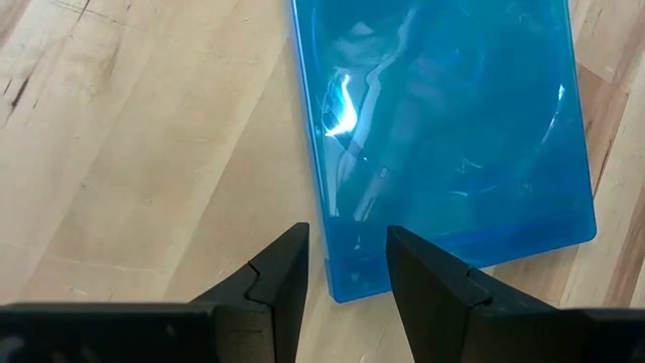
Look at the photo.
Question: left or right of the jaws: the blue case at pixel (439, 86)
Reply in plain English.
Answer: For the blue case, it's right.

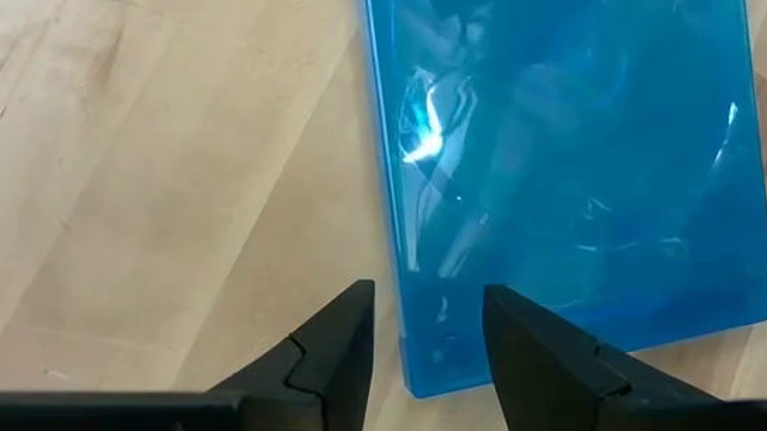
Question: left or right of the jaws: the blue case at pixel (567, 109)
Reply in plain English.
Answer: For the blue case, it's right.

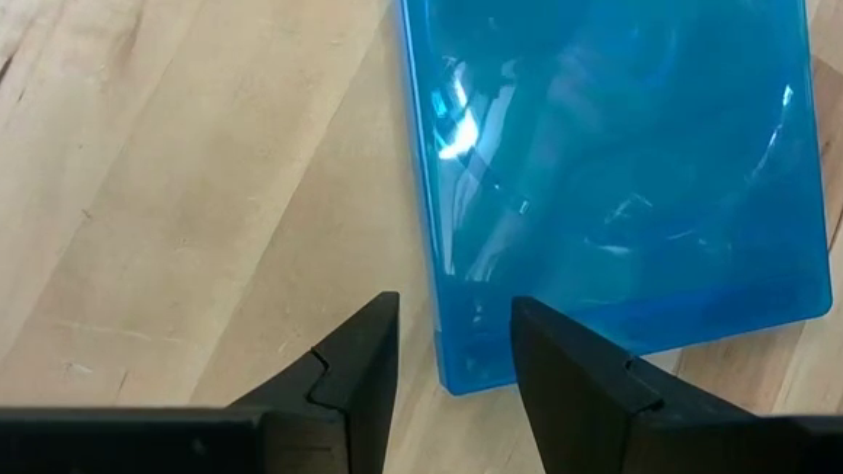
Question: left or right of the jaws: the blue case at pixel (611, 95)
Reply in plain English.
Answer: For the blue case, it's right.

